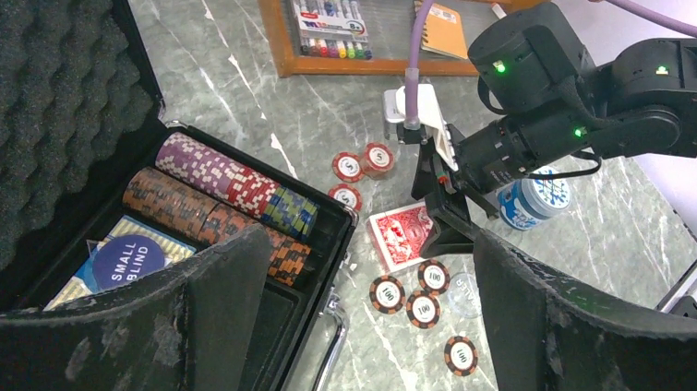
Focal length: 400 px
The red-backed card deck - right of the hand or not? Yes.
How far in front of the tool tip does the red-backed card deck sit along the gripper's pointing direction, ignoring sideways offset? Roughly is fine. Approximately 7 in.
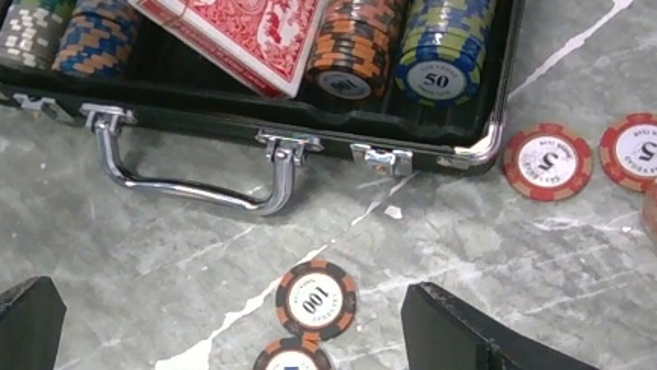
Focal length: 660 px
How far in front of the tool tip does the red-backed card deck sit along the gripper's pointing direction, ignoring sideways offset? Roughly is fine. Approximately 7 in.
